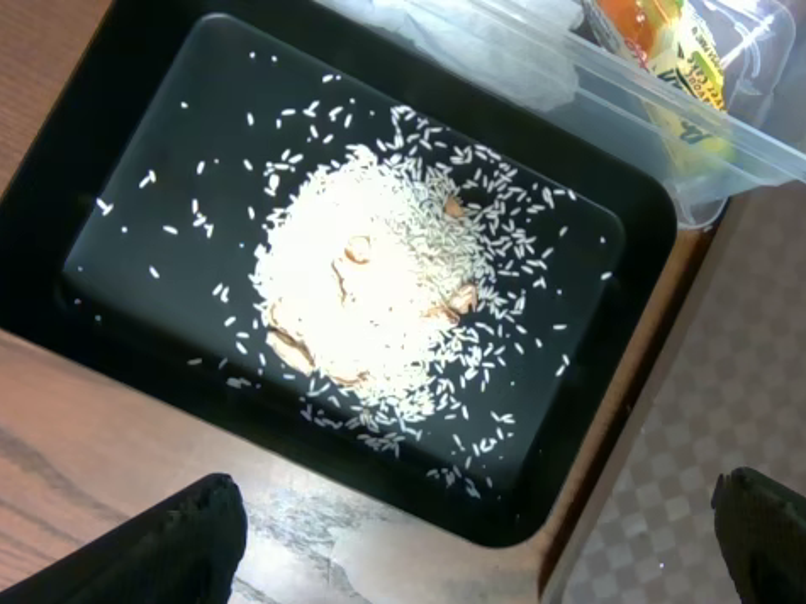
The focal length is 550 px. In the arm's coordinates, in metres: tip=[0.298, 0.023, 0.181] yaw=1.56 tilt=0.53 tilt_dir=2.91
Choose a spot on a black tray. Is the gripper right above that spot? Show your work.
Black tray: pixel (61, 285)
Going straight down, the gripper lands at: (426, 392)
Error right in the picture ≈ -0.179 m
Error up in the picture ≈ 0.051 m
Picture right, in the arm's axes = (cos(yaw), sin(yaw)) = (cos(1.56), sin(1.56)) = (0.011, 1.000)
Picture up, in the arm's axes = (-sin(yaw), cos(yaw)) = (-1.000, 0.011)
Move = error right * picture right + error up * picture up = -0.179 * (0.011, 1.000) + 0.051 * (-1.000, 0.011) = (-0.053, -0.178) m
Target = tip + move = (0.298, 0.023) + (-0.053, -0.178) = (0.245, -0.155) m
Distance to move = sqrt((-0.053)^2 + (-0.178)^2) = 0.186 m
Lined up (within 0.02 m)? 0.186 >= 0.02, so no
